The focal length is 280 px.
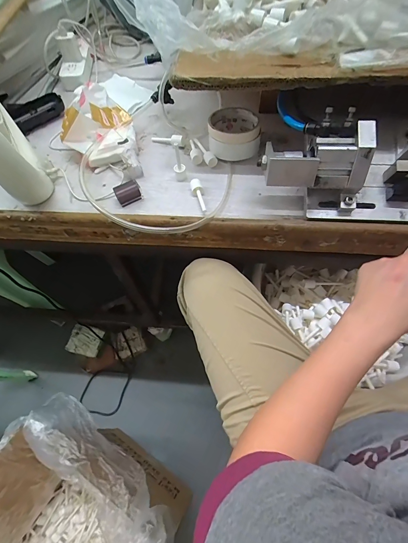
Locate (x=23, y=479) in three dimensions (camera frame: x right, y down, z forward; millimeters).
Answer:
(-377, 436, 582)

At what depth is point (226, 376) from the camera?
0.390 meters

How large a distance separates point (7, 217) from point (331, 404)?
51.0 cm

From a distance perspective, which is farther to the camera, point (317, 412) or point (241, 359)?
point (241, 359)

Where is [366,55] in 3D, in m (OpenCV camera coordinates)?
(0.196, -0.261, 0.335)

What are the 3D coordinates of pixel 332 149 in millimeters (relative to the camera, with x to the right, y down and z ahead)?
(158, -150, 342)

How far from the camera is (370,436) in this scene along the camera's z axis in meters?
0.311

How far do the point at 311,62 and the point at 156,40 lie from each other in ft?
0.721

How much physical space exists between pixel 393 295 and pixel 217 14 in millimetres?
443

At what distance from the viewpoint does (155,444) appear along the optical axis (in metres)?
0.903

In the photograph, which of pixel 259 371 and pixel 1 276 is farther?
pixel 1 276

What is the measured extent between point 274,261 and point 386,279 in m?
0.196

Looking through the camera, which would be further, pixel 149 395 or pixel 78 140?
pixel 149 395

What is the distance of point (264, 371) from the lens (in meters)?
0.373

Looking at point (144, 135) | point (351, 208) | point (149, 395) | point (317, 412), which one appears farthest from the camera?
point (149, 395)

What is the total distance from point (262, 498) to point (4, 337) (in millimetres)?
1196

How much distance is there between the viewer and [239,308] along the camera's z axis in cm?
40.5

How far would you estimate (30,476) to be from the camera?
0.592 metres

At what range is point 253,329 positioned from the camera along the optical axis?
0.394 meters

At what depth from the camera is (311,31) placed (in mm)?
347

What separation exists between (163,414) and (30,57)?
1.038 m

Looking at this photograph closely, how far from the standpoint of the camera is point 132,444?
2.738ft

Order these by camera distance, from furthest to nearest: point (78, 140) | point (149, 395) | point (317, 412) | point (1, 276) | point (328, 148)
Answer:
1. point (149, 395)
2. point (1, 276)
3. point (78, 140)
4. point (328, 148)
5. point (317, 412)
